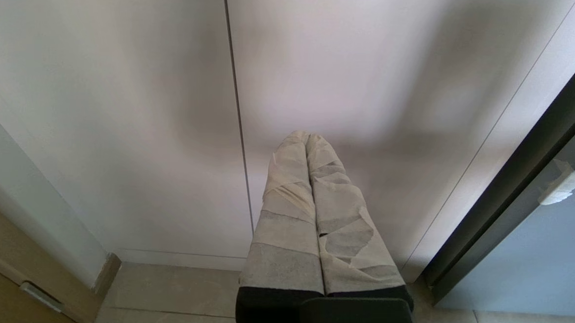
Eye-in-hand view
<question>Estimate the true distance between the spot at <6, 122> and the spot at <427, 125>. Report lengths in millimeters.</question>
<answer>Roughly 809 mm in a straight line.</answer>
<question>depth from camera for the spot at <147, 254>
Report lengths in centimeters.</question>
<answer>That's 104.0 cm.</answer>
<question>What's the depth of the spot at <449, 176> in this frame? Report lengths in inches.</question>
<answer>Looks like 27.5 in.</answer>
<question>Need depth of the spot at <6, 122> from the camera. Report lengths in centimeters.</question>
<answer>About 60.2 cm.</answer>
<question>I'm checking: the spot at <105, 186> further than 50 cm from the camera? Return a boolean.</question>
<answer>true</answer>
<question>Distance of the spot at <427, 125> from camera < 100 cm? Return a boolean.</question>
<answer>true</answer>
